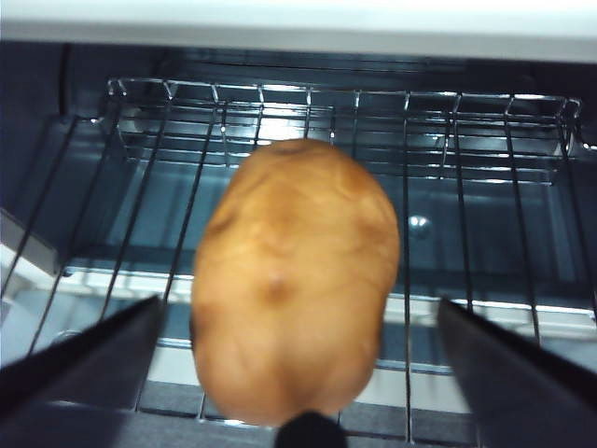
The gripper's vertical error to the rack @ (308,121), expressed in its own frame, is 3.6 cm up.
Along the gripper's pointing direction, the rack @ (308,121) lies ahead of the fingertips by 15.8 cm.
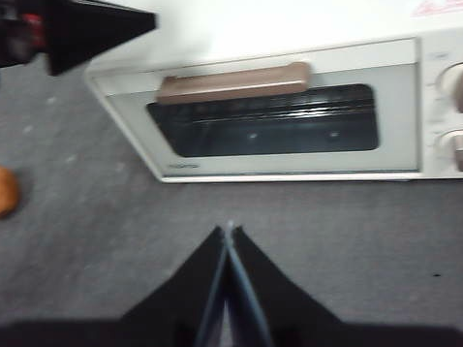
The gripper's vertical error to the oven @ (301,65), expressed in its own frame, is 1.0 cm up.
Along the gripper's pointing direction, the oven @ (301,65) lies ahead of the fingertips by 23.8 cm.
